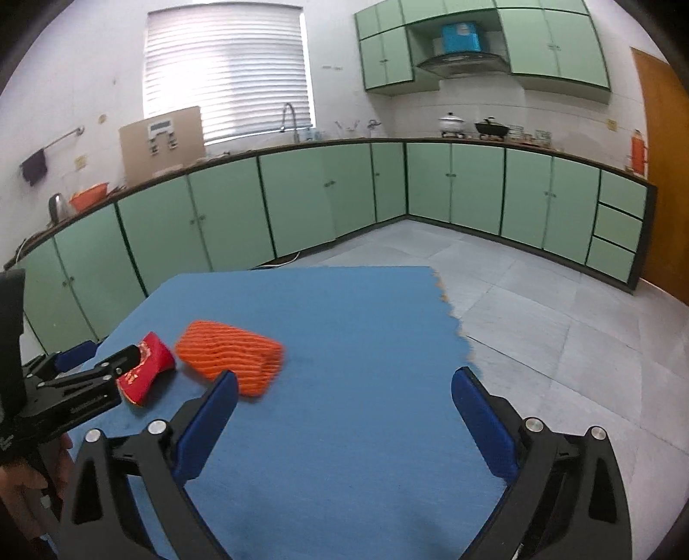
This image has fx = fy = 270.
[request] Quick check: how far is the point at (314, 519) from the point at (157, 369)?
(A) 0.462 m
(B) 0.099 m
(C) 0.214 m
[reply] (C)
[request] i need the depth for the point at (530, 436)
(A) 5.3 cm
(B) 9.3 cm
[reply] (A)
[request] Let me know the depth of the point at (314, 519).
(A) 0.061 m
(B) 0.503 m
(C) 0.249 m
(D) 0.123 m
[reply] (D)
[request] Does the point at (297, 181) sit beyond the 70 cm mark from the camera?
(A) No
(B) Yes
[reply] (B)
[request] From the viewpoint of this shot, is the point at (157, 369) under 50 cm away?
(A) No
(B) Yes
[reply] (B)
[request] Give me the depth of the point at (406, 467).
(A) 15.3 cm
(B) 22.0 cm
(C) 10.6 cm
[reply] (A)
